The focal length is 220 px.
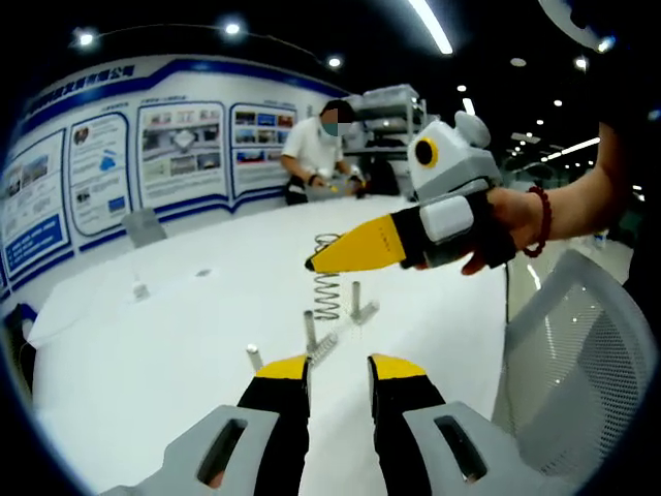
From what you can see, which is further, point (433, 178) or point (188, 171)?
point (188, 171)

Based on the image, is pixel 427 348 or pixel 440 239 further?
pixel 427 348

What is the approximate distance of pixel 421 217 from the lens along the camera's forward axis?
11.6 cm

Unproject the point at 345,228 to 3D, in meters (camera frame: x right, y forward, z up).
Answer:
(0.038, 0.809, 0.091)

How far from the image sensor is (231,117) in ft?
6.02

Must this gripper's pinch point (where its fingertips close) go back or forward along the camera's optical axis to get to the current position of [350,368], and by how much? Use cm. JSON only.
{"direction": "forward", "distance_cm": 11.3}

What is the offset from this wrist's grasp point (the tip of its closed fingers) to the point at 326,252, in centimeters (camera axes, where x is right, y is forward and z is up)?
(-0.8, -0.2, 5.9)

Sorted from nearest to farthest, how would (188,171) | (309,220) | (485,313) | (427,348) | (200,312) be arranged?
1. (427,348)
2. (485,313)
3. (200,312)
4. (309,220)
5. (188,171)

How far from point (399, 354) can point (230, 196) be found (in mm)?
2354

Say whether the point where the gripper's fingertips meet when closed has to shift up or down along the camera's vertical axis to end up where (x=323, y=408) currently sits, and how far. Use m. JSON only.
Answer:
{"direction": "down", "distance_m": 0.095}

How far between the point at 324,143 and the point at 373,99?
4.188ft

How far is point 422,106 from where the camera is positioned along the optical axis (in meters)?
2.09

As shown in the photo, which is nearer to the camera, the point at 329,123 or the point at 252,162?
the point at 329,123

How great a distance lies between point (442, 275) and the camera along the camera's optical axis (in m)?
0.43

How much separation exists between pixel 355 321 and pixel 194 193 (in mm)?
2167

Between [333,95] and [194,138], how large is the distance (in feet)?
7.58

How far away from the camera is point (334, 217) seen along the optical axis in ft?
3.29

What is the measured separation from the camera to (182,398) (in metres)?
0.16

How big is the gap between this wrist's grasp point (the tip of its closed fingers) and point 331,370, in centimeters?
13.4

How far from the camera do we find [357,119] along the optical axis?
8.819 ft

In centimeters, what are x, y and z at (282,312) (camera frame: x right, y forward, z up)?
(-8.4, 33.4, -9.4)

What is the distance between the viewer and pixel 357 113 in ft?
7.86

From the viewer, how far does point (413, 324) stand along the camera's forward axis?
0.29m

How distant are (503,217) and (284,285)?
1.232 ft

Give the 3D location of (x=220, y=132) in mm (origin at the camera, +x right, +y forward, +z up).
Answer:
(-1189, 1803, 1251)

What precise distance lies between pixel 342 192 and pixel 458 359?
5.425 feet

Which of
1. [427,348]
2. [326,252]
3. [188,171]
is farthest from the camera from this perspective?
[188,171]
